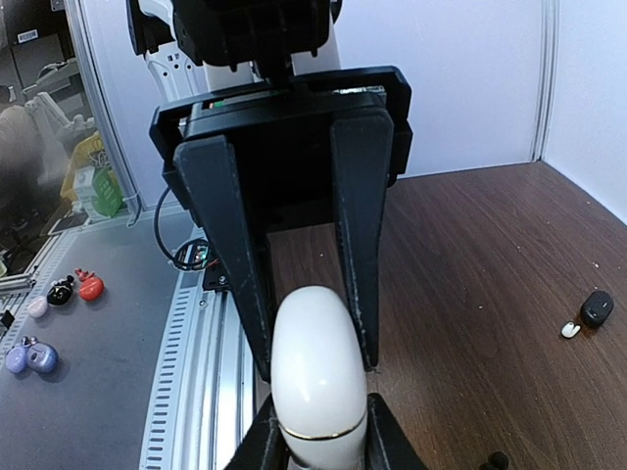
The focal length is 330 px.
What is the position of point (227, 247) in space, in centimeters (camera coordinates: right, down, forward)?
(-2.6, 0.4, 9.2)

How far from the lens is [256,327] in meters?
0.089

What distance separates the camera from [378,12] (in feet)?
1.739

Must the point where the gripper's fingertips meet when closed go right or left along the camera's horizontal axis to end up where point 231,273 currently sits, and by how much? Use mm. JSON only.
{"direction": "left", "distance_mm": 26}

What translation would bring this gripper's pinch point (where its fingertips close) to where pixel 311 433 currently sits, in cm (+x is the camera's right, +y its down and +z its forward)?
(-0.3, -1.1, -2.9)

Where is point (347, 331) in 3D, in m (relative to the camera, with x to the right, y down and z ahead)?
(0.007, 0.024, 0.078)

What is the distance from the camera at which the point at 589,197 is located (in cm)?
54.9

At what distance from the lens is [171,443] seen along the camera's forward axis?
0.278 metres

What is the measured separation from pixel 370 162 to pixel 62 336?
0.556 metres

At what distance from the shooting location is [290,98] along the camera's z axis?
0.107 m

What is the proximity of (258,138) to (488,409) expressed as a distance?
1.089 feet

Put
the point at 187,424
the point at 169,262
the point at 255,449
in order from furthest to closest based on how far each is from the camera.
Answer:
the point at 169,262 > the point at 187,424 > the point at 255,449

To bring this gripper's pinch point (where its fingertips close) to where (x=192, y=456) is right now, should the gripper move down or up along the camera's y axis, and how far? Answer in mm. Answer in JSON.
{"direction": "down", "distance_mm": 171}

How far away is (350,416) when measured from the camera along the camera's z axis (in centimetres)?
6.4

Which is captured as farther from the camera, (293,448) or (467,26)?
(467,26)

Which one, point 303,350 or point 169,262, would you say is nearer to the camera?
point 303,350

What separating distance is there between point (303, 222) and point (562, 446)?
33.6cm

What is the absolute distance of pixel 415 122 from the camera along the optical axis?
0.671m

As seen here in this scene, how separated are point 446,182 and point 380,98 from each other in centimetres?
59.1

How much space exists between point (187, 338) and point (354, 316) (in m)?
0.372

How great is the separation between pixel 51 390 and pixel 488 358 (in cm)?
56.9

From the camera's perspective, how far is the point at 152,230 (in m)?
0.624

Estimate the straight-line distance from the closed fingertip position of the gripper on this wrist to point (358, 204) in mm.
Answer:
64

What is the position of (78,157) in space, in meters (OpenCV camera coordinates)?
(-0.772, -0.244, 0.860)

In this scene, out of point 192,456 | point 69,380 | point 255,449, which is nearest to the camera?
point 255,449

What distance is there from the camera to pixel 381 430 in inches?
2.75
